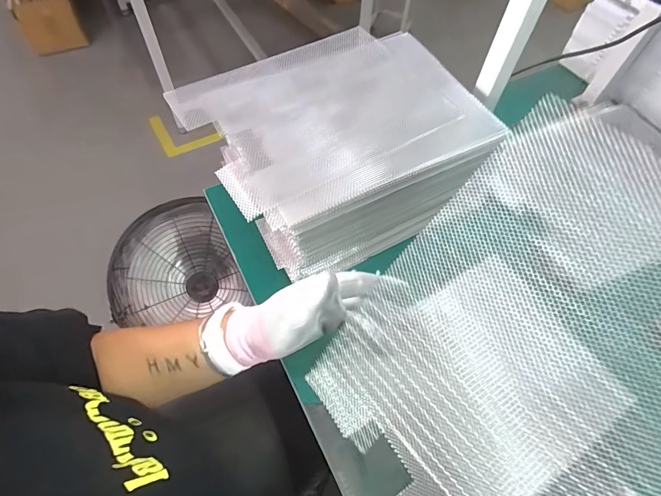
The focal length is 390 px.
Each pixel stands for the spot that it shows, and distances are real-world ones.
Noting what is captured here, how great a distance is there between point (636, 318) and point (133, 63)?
2163 millimetres

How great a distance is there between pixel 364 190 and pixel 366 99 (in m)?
0.174

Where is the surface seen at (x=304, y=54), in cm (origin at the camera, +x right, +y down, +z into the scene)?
(-4.0, -29.5, 59.7)

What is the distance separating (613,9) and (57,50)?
2313 mm

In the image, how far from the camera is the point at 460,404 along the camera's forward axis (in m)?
0.508

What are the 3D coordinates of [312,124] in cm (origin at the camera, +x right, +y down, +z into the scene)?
(-2.5, -16.9, 53.4)

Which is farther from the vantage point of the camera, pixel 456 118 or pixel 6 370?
pixel 456 118

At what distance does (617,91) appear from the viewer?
740 millimetres

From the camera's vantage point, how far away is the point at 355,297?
0.358m

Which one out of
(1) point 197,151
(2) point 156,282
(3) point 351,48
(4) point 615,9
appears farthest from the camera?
(1) point 197,151

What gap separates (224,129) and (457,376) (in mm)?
445

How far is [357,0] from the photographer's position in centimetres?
200.9

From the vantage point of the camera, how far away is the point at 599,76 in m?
0.742

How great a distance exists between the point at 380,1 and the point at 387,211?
66.45 inches

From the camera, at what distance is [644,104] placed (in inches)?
28.67

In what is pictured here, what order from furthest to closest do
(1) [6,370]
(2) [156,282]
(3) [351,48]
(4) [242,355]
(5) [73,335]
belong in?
(2) [156,282]
(3) [351,48]
(5) [73,335]
(4) [242,355]
(1) [6,370]

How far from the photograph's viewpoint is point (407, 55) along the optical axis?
0.578 metres

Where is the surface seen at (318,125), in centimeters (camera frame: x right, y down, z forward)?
(-1.7, -16.6, 53.2)

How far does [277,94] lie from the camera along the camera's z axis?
0.554 meters

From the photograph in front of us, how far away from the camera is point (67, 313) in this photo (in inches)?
16.33

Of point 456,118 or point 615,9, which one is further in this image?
point 615,9

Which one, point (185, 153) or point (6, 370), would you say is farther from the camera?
point (185, 153)
